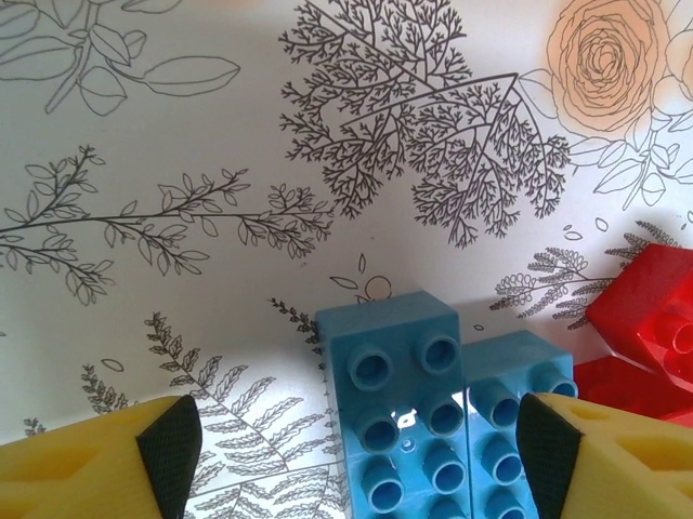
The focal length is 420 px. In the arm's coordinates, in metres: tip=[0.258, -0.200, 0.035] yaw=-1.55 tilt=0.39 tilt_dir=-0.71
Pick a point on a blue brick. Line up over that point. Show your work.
Blue brick: pixel (393, 351)
Where the gripper would land: (355, 409)
Error right in the image ~ 0.009 m
Error up in the image ~ 0.013 m
Image right, in the arm's axes = (cos(yaw), sin(yaw)) = (cos(-1.55), sin(-1.55)) = (0.021, -1.000)
Image up, in the arm's axes = (-sin(yaw), cos(yaw)) = (1.000, 0.021)
Move = error right * image right + error up * image up = 0.009 * (0.021, -1.000) + 0.013 * (1.000, 0.021) = (0.013, -0.009) m
Goal = tip + move = (0.258, -0.200) + (0.013, -0.009) = (0.271, -0.209) m
Length of the move = sqrt(0.013**2 + (-0.009)**2) = 0.016 m
Lined up before moving (within 0.02 m)? 0.016 < 0.02, so yes
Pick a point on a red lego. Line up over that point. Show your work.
Red lego: pixel (641, 314)
Where the gripper would land: (355, 409)
Error right in the image ~ 0.085 m
Error up in the image ~ 0.013 m
Image right, in the arm's axes = (cos(yaw), sin(yaw)) = (cos(-1.55), sin(-1.55)) = (0.021, -1.000)
Image up, in the arm's axes = (-sin(yaw), cos(yaw)) = (1.000, 0.021)
Move = error right * image right + error up * image up = 0.085 * (0.021, -1.000) + 0.013 * (1.000, 0.021) = (0.015, -0.085) m
Goal = tip + move = (0.258, -0.200) + (0.015, -0.085) = (0.273, -0.285) m
Length of the move = sqrt(0.015**2 + (-0.085)**2) = 0.086 m
Lined up before moving (within 0.02 m)? 0.086 >= 0.02, so no
